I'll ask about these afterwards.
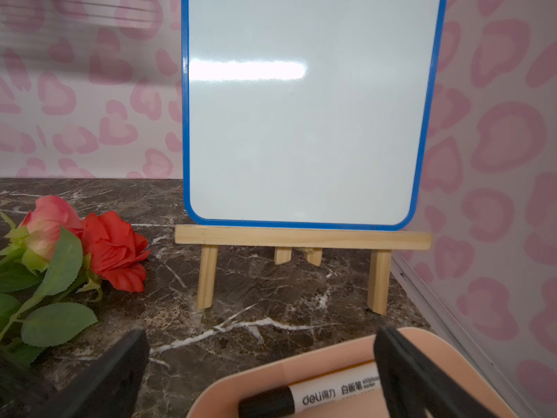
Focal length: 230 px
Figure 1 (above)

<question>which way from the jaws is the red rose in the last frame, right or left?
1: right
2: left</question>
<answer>2</answer>
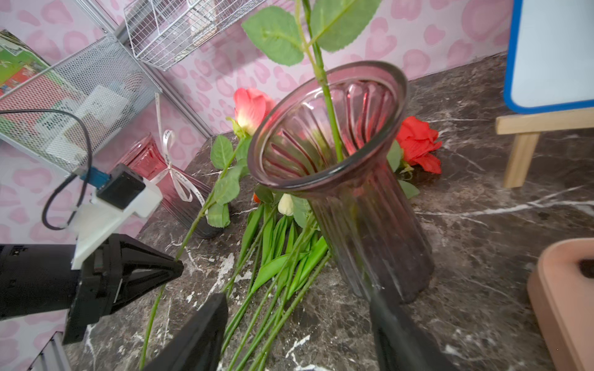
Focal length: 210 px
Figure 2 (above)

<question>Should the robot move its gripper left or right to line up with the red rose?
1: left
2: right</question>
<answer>2</answer>
